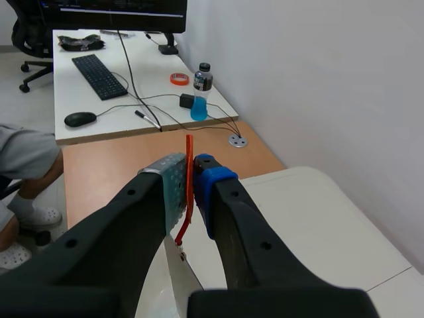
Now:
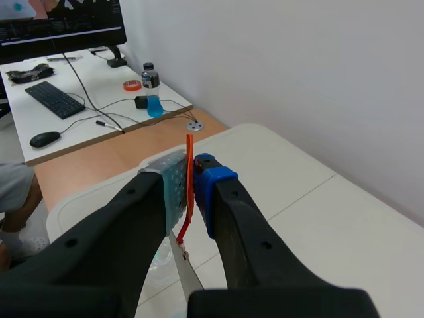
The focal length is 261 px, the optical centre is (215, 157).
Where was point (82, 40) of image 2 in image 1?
[140, 22]
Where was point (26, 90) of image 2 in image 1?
[73, 59]
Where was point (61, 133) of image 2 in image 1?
[97, 116]
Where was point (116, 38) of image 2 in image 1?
[175, 26]
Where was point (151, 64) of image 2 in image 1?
[208, 66]
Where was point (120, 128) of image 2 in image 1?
[159, 126]
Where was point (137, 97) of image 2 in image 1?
[183, 95]
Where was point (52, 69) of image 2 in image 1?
[102, 42]
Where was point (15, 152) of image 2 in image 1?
[48, 114]
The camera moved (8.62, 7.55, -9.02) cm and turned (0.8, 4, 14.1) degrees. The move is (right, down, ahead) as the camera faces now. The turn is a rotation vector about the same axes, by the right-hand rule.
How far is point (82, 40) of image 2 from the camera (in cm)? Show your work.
Same point in image 1: (140, 22)
Lens distortion: small
Corrected for the turn = (140, 22) rotated by (-0.8, -4, -14.1) degrees = (89, 48)
Disparity in y = 48 − 40 = 8 px, too small to triangulate
Depth by eye ≈ 126.6 cm
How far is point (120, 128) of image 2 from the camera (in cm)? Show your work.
Same point in image 1: (159, 126)
Lens distortion: small
Corrected for the turn = (159, 126) rotated by (-0.8, -4, -14.1) degrees = (134, 146)
Disparity in y = 146 − 128 = 18 px
Pixels from centre = 146 − 157 = -11 px
Depth = (focal length × move down − pixels from centre × move ahead) / disparity = (261 × 7.55 − (-11) × (-9.02)) / 18 = (1970.55 − 99.22) / 18 = 1871.33 / 18 = 104.0 cm
